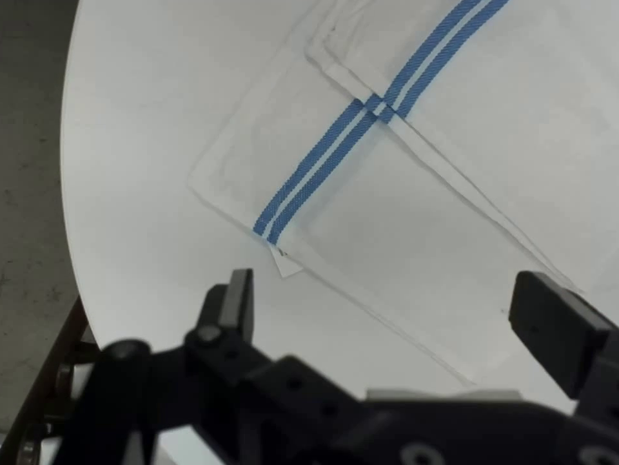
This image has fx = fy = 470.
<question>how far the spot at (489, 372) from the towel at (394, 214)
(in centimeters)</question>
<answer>Taking depth into account, the spot at (489, 372) and the towel at (394, 214) are 20.1 centimetres apart.</answer>
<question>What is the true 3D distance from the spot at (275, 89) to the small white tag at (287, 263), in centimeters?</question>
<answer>Measured in 3D, the distance from the spot at (275, 89) to the small white tag at (287, 263) is 14.2 centimetres.</answer>
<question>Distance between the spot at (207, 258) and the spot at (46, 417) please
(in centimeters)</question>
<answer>The distance from the spot at (207, 258) to the spot at (46, 417) is 54.1 centimetres.</answer>
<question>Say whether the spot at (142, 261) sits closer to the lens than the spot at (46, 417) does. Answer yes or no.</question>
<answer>yes</answer>
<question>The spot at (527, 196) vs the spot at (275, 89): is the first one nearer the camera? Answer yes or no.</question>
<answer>no</answer>
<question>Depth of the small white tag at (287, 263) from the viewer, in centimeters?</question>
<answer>The distance between the lens and the small white tag at (287, 263) is 40.0 centimetres.</answer>
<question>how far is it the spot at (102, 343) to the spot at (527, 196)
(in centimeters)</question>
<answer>The actual distance between the spot at (102, 343) and the spot at (527, 196) is close to 38.7 centimetres.</answer>
